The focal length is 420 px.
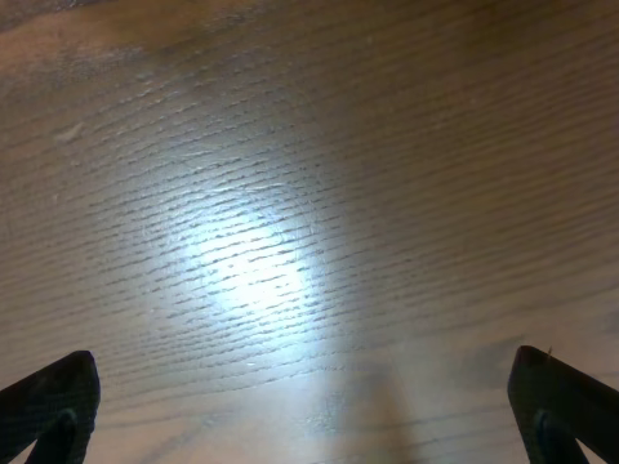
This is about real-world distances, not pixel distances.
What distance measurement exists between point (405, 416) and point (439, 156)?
0.156m

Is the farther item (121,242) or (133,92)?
(121,242)

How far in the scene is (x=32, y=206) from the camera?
0.166m

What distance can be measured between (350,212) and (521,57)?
86 mm

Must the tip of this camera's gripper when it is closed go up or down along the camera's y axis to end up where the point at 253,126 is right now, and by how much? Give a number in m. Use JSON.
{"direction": "up", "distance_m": 0.074}

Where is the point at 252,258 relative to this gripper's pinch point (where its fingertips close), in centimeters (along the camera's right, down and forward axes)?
(-2.3, -2.3, 9.0)

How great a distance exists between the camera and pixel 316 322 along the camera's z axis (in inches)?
8.06

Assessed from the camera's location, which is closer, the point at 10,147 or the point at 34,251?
the point at 10,147

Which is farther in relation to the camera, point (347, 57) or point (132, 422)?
point (132, 422)

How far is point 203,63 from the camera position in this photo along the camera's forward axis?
0.479ft

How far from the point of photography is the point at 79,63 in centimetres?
14.3

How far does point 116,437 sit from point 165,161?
0.558 ft

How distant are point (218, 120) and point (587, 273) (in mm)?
185

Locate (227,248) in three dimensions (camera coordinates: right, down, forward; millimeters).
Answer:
(-36, 7, 182)

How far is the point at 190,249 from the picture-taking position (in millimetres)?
181

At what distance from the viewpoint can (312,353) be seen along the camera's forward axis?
214mm

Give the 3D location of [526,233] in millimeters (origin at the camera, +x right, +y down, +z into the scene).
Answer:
(98, 1, 189)

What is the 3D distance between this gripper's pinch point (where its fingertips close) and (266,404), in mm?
149

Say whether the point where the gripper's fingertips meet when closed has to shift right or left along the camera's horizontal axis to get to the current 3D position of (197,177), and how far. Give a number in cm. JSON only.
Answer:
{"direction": "left", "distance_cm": 4.2}

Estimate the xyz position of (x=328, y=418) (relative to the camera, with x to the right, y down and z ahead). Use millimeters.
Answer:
(11, 106, 239)

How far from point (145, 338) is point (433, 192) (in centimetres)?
15.1

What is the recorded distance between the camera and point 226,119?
6.13 inches

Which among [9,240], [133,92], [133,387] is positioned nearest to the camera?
[133,92]

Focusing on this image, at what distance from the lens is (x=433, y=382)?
23.0 centimetres

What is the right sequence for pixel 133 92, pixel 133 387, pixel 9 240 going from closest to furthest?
pixel 133 92 < pixel 9 240 < pixel 133 387

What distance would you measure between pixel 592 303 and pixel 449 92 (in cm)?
13.8

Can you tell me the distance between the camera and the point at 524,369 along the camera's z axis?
90mm
